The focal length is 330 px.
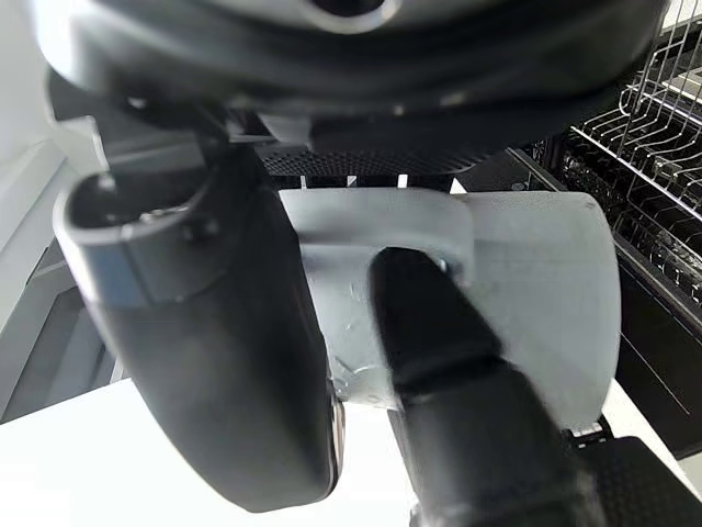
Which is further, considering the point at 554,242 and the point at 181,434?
the point at 554,242

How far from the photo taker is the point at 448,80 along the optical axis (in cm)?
4.5

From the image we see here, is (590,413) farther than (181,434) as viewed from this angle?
Yes

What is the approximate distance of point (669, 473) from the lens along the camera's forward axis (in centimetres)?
6.2

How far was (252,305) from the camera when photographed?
54mm

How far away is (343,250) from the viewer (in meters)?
0.083

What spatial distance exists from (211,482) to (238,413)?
2.1 centimetres

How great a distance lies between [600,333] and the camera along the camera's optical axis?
8.8 cm

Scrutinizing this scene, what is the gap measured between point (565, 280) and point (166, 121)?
0.099 m

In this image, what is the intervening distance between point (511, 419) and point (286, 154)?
0.212ft

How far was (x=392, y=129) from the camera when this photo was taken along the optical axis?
0.171 ft

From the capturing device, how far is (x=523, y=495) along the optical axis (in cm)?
4.7

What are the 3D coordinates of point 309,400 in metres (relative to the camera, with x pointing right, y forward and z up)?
(-0.009, 0.066, -0.026)

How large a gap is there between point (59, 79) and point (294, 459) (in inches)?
2.94

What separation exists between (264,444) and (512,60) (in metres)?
0.075

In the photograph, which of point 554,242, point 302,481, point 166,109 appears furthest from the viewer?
point 554,242

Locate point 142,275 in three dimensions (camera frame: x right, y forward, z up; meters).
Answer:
(-0.030, 0.046, -0.001)

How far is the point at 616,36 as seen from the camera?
0.141 feet

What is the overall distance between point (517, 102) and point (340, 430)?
0.269ft

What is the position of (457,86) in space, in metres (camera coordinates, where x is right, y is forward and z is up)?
(0.014, 0.046, 0.025)

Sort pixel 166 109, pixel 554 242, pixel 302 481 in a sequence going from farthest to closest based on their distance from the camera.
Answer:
pixel 554 242 > pixel 302 481 > pixel 166 109

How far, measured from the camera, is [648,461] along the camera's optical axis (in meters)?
0.064

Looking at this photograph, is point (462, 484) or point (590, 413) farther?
point (590, 413)
